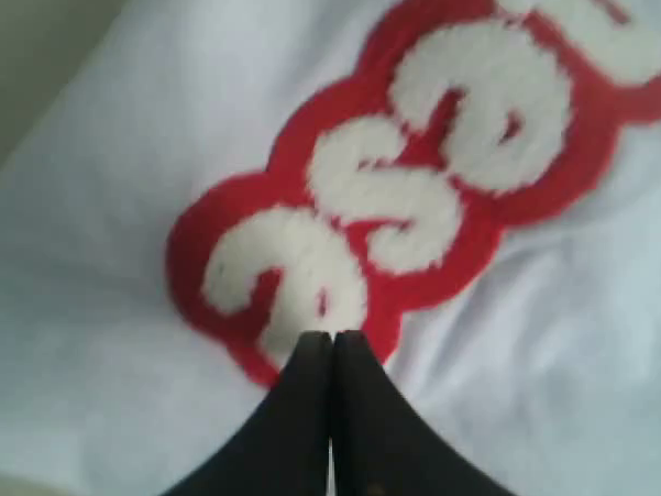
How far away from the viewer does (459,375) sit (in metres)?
0.174

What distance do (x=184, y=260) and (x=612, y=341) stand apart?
13.4 centimetres

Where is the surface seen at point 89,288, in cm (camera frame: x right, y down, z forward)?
(-7.7, 1.3, 17.5)

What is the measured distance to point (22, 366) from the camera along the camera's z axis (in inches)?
6.97

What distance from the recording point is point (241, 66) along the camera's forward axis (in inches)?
6.46

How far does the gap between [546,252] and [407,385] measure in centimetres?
6.0

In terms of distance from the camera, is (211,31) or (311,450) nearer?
(311,450)

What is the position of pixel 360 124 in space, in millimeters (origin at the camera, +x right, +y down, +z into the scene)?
(9, -38, 166)

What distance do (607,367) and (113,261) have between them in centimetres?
15.7

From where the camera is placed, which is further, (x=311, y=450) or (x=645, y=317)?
(x=645, y=317)

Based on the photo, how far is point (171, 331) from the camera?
174 mm

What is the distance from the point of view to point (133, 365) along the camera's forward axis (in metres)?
0.176

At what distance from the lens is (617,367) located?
0.169 m

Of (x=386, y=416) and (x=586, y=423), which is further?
(x=586, y=423)

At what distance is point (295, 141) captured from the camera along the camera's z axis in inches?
6.63

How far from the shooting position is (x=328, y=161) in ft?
0.548

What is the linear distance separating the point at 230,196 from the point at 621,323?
127mm

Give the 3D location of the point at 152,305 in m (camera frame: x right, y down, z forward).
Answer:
(-0.057, 0.018, 0.174)

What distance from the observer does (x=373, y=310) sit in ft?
0.557

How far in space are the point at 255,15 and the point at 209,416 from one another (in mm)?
125
